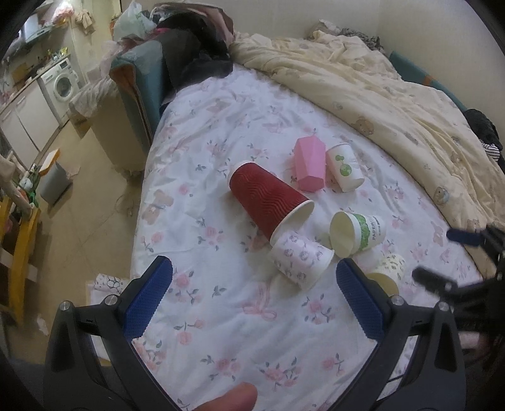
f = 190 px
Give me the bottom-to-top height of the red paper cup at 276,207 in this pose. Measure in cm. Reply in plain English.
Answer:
I'd say 7.9 centimetres.
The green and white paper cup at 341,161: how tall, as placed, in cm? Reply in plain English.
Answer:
It's 5.6 centimetres tall.
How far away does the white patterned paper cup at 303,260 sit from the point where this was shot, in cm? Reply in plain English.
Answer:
It's about 22.5 centimetres away.
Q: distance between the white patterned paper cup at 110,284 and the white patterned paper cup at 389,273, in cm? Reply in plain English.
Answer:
It's about 75.1 centimetres.
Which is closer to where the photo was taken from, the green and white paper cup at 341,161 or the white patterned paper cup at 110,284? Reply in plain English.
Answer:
Closer: the green and white paper cup
